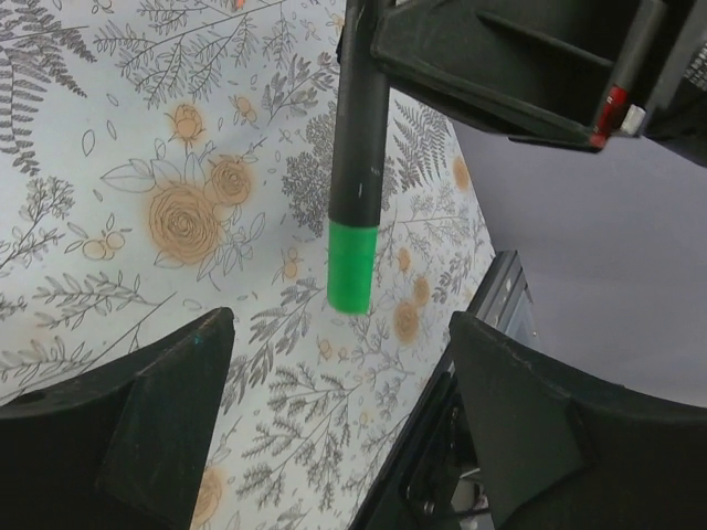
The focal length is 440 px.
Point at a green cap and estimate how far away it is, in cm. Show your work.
Location: (351, 245)
Edge pixels: (344, 312), (353, 227)
Apparent span = sqrt((353 - 344)**2 + (312 - 227)**2) = 85 px
Actual span ~ 3.0 cm
Depth = focal length * actual span / apparent span = 440 * 3.0 / 85 = 15.5 cm
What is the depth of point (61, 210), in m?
0.184
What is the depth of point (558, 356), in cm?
67.1
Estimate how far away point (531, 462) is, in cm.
8.3
